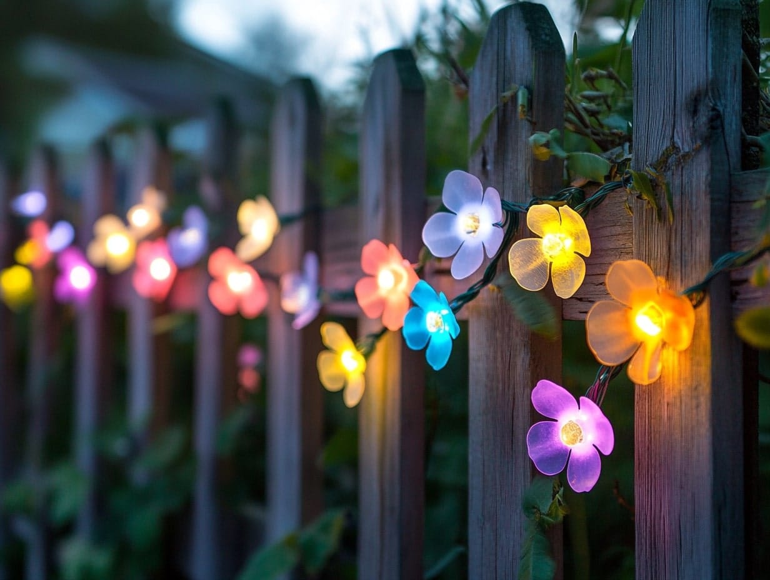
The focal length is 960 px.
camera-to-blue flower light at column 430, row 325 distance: 51.9 cm
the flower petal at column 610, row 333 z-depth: 44.4 cm
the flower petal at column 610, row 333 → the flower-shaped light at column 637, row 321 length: 1.4 cm
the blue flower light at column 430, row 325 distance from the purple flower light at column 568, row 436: 9.7 cm
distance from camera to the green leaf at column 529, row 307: 49.6 cm
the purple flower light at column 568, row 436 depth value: 46.9 cm
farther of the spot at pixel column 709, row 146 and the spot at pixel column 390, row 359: the spot at pixel column 390, row 359
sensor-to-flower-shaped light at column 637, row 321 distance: 44.3 cm
